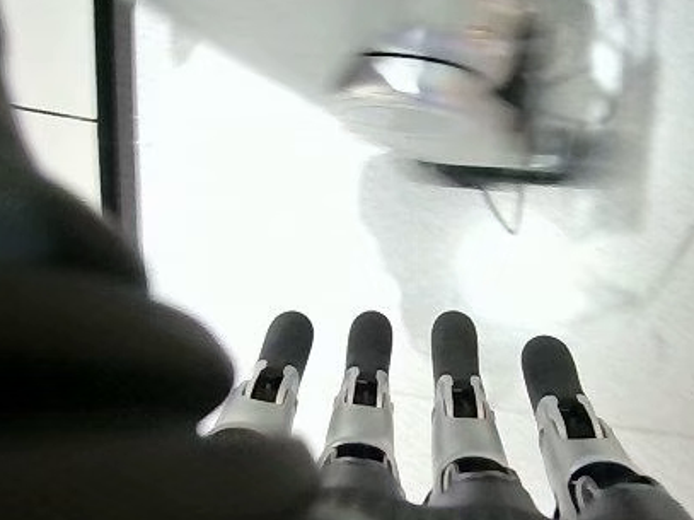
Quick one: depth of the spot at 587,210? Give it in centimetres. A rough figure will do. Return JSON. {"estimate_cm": 50}
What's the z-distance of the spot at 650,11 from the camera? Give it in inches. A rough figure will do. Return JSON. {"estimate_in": 18}
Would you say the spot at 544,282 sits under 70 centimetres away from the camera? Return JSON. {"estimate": true}
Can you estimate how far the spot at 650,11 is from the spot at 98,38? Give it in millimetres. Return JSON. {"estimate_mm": 594}
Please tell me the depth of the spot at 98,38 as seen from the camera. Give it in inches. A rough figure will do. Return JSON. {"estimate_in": 26}
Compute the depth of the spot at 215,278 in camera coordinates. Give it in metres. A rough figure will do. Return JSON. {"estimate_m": 0.63}
